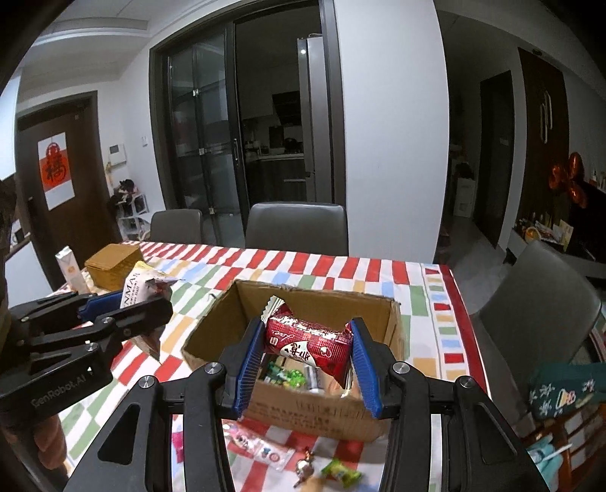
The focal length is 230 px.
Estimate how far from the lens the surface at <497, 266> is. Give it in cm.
Close to 180.0 cm.
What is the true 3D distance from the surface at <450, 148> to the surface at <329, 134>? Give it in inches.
Close to 110.4 in.
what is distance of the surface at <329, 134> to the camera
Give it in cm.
126.5 cm, roughly.
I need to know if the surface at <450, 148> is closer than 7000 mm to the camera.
yes
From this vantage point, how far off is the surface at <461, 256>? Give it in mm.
Somewhere near 2021 mm.
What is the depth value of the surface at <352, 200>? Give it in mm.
Maybe 1350 mm.
